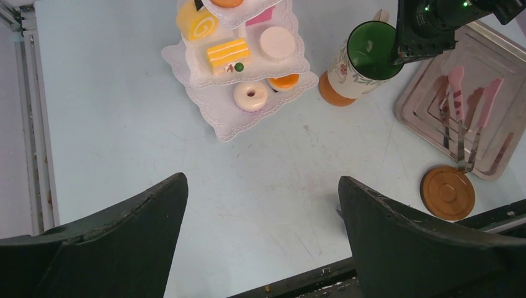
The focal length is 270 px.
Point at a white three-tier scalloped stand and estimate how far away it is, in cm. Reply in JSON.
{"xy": [232, 123], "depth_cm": 53.5}
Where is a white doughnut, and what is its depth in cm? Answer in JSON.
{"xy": [250, 92], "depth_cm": 54.1}
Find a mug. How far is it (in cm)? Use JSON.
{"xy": [358, 62], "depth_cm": 47.7}
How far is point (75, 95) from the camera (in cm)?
54.0
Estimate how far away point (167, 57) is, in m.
0.557
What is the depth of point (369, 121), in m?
0.572
